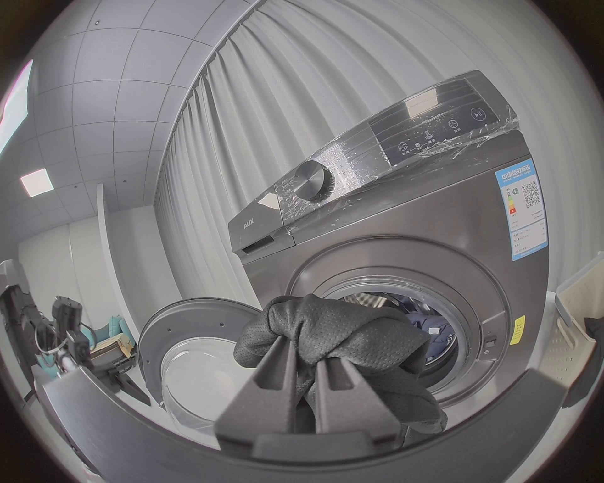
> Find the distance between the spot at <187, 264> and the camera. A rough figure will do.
228 cm
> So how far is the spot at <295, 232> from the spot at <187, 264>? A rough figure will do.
274 cm
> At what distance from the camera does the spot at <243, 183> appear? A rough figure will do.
109 cm
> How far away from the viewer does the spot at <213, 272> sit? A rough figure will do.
170 cm
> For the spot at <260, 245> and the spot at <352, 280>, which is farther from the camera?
The spot at <260, 245>
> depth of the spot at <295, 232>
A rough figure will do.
29 cm
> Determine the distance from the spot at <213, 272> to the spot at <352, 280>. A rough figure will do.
184 cm
